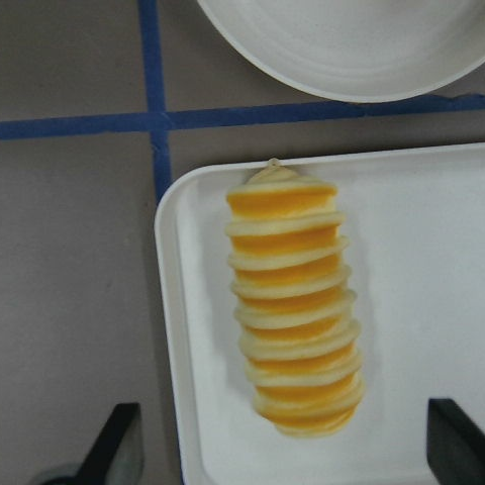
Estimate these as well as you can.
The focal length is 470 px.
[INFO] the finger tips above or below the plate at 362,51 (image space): below
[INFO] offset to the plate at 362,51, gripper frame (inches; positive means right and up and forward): 2.0, 6.0, 4.1
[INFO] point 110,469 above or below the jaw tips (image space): below
